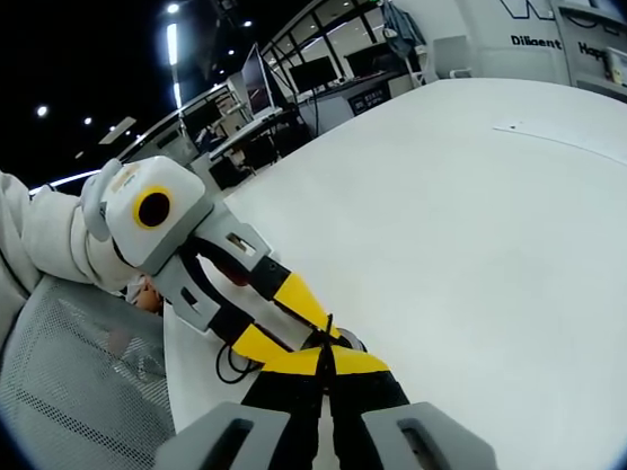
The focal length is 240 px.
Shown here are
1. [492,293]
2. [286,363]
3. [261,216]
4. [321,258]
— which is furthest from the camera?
[261,216]

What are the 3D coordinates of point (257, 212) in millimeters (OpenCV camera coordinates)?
(-95, -38, 397)

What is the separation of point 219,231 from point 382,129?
0.44 metres

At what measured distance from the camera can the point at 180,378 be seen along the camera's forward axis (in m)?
0.18

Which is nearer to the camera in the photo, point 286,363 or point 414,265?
point 286,363

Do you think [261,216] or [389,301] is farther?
[261,216]

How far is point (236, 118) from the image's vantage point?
4058mm

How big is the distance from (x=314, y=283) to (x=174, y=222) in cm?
12.9

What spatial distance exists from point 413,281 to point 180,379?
0.769 ft

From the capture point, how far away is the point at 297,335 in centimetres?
17.5

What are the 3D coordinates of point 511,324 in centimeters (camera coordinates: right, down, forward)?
(12.1, 5.5, 10.1)

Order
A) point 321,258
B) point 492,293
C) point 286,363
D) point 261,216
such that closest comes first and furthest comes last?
point 286,363 < point 492,293 < point 321,258 < point 261,216

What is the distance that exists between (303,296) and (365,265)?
0.259 ft

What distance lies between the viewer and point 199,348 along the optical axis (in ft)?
0.67

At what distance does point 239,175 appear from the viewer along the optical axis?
12.196 ft

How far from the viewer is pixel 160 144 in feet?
15.21

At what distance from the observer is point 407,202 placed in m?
0.24

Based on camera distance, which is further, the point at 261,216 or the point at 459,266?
the point at 261,216

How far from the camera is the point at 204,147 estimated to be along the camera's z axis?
3417mm

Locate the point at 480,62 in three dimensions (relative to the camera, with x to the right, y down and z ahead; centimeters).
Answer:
(134.8, -139.9, 117.7)

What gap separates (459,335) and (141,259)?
0.678 ft

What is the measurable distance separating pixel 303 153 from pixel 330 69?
2.50 m

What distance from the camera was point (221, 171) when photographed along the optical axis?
360.3cm
